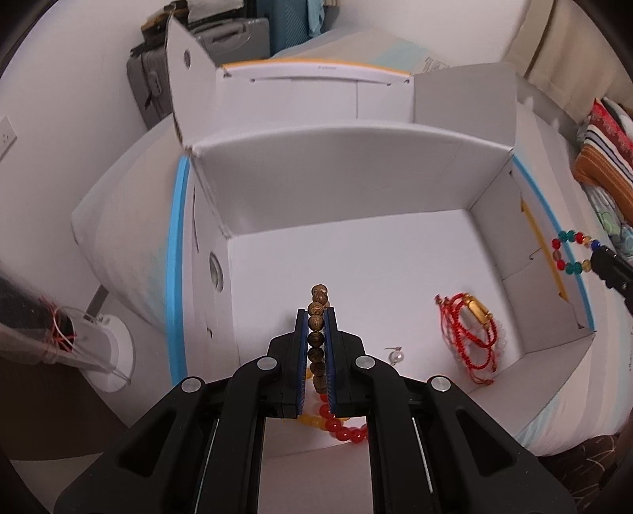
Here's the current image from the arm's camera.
Point (447,284): less than 100 millimetres from camera? Yes or no? -> no
Point (350,178): less than 300 millimetres from camera? Yes or no? -> yes
Point (469,155): less than 400 millimetres from camera? Yes or no? -> yes
Point (295,294): less than 90 millimetres from camera? Yes or no? -> no
Point (205,401): less than 42 millimetres from camera? Yes or no? -> no
Point (348,404): less than 40 millimetres from camera? Yes or no? -> no
